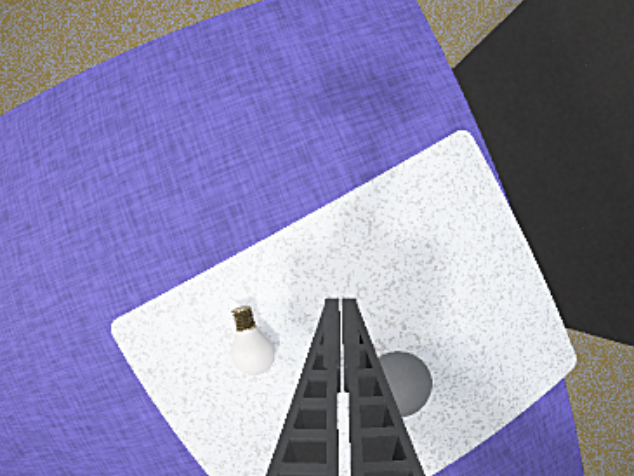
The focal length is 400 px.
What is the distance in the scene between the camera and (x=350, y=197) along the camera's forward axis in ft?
1.08

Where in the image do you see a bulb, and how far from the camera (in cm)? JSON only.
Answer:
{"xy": [250, 344], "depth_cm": 29.4}

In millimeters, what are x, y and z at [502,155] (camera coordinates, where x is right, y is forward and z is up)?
(448, 865, 189)

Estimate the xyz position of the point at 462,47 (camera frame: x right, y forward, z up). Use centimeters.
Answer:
(42.0, 98.5, 53.7)

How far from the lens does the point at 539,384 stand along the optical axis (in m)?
0.35

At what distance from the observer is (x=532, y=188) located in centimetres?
80.4

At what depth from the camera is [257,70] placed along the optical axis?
1.055ft

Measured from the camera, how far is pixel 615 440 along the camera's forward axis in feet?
3.50

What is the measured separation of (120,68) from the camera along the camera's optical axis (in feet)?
1.02

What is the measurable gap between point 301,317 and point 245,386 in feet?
0.26

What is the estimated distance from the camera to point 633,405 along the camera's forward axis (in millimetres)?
1069

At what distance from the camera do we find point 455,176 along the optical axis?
0.34 m

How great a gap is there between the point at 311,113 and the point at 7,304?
351 millimetres

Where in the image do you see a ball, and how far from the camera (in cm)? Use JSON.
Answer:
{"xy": [407, 381], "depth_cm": 28.2}
